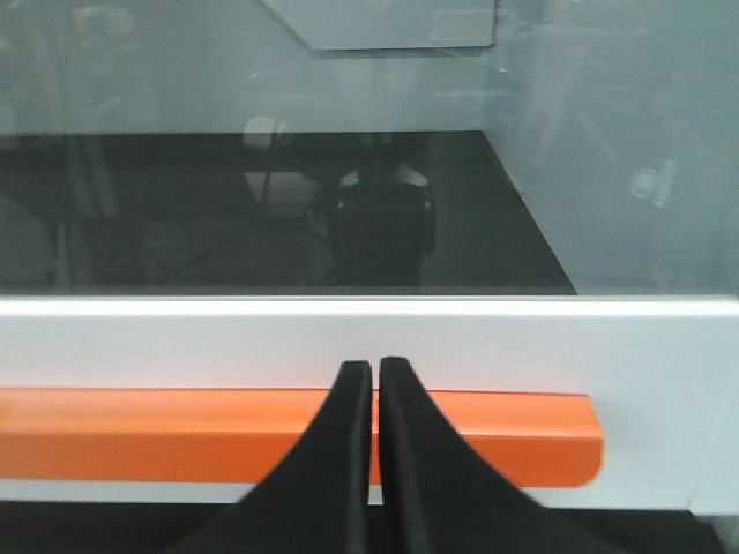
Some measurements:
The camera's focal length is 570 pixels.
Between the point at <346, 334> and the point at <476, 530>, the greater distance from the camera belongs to the point at <346, 334>.
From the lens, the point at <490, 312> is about 20.0 centimetres away.
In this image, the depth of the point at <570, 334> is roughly 20.3 centimetres.
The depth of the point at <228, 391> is 21.9 centimetres.
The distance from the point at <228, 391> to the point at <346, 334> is 5.3 centimetres.
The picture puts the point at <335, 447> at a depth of 8.2 centimetres.
